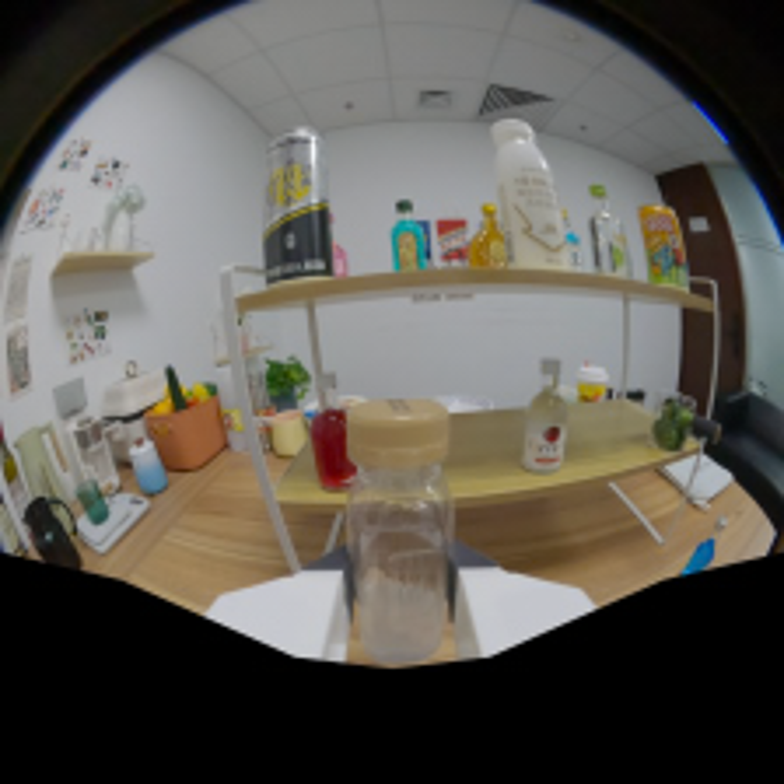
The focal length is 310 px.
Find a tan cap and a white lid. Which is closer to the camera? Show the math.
Tan cap: at (383, 435), depth ≈ 8.7 cm
White lid: at (593, 372), depth ≈ 63.6 cm
Compare the depths: 8.7 < 63.6
Answer: tan cap
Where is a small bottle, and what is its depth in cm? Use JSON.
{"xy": [544, 418], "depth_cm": 22.8}
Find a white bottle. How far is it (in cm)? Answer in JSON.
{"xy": [533, 218], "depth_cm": 18.0}
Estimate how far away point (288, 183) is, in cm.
17.8
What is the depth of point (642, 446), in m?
0.247
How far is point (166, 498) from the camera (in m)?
0.485
